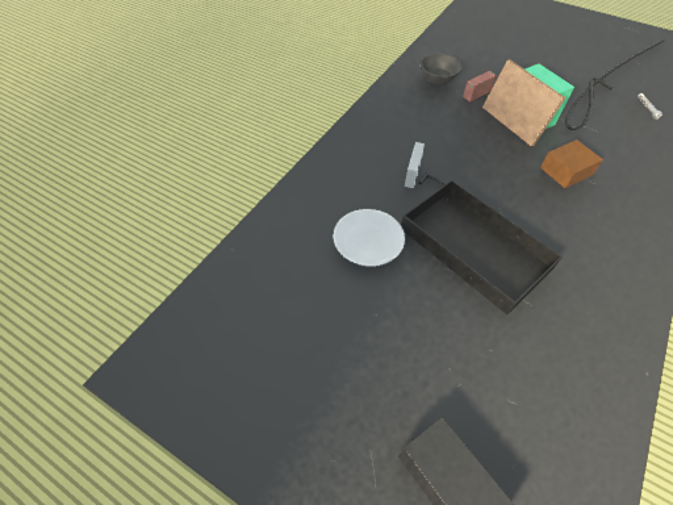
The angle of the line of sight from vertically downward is 36°.
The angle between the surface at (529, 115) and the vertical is 16°.
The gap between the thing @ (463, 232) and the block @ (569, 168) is 13 cm.
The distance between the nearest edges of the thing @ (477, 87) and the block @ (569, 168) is 17 cm.
